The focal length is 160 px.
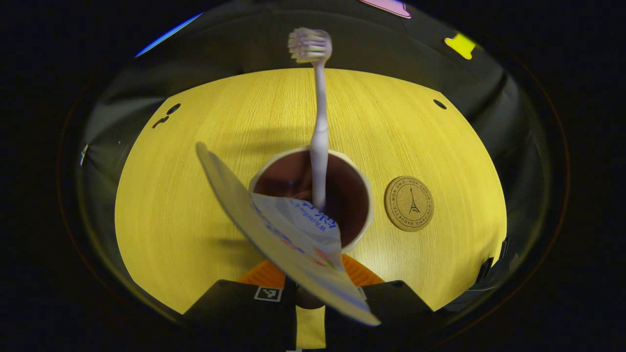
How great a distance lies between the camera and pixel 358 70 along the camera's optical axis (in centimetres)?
36.3

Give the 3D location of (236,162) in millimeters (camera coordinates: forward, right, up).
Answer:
(217, -114, 31)

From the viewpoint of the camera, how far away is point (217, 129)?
244 millimetres

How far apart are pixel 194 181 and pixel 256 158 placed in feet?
0.375

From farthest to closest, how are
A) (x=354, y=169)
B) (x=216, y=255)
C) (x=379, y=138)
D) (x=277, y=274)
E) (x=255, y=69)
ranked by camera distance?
(x=255, y=69)
(x=379, y=138)
(x=216, y=255)
(x=354, y=169)
(x=277, y=274)

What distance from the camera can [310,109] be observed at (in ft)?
0.887

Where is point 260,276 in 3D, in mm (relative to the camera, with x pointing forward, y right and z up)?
(83, -35, -75)

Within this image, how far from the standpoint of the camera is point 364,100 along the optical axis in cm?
29.3

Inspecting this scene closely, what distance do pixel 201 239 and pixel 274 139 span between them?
206mm

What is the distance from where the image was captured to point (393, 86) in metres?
0.340

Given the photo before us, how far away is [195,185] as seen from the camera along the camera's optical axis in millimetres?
197

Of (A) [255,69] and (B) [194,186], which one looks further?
(A) [255,69]

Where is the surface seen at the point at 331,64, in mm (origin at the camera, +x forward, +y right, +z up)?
(337, 55, 384)

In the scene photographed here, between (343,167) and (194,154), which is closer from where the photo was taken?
(343,167)

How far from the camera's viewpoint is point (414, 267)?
15.4cm

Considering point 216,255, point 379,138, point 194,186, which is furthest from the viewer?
point 379,138

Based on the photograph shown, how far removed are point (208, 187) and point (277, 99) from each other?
9.28 inches

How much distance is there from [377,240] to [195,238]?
251mm

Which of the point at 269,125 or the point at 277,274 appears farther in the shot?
the point at 269,125

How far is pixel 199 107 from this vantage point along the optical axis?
0.276 metres

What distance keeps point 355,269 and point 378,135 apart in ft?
0.793

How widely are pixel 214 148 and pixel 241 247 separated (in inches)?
7.33

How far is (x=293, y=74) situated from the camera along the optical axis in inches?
13.16
